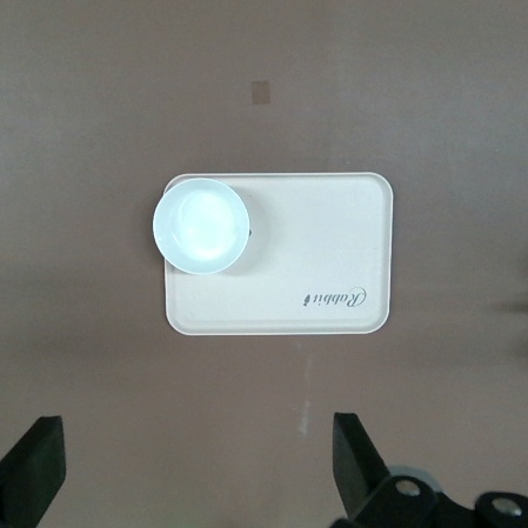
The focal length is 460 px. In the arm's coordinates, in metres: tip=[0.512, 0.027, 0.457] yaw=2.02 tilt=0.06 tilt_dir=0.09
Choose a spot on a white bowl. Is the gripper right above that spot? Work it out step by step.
White bowl: pixel (200, 224)
Where the gripper would land: (228, 252)
Offset right in the image ≈ -0.037 m
Offset up in the image ≈ 0.037 m
Image right, in the arm's axes = (cos(yaw), sin(yaw)) = (cos(2.02), sin(2.02)) = (-0.434, 0.901)
Image up, in the arm's axes = (-sin(yaw), cos(yaw)) = (-0.901, -0.434)
Move = offset right × image right + offset up × image up = -0.037 × (-0.434, 0.901) + 0.037 × (-0.901, -0.434) = (-0.017, -0.049) m
New position = tip + move = (0.512, 0.027) + (-0.017, -0.049) = (0.495, -0.022) m
Distance to move = √((-0.017)² + (-0.049)²) = 0.052 m
Lined up (within 0.02 m)? 0.052 ≥ 0.02, so no
